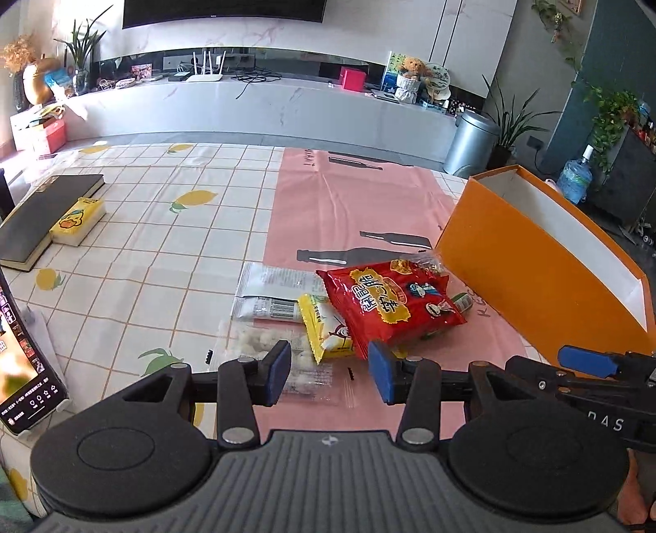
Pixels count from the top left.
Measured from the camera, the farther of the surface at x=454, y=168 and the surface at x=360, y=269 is the surface at x=454, y=168.
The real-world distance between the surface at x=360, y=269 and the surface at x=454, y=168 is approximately 164 cm.
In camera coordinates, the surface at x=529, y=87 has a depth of 153 cm.
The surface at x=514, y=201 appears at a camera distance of 44 cm.
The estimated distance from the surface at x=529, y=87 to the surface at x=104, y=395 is 254 cm.
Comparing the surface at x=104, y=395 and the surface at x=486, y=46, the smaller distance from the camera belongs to the surface at x=104, y=395.
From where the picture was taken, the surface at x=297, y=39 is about 137 cm away.
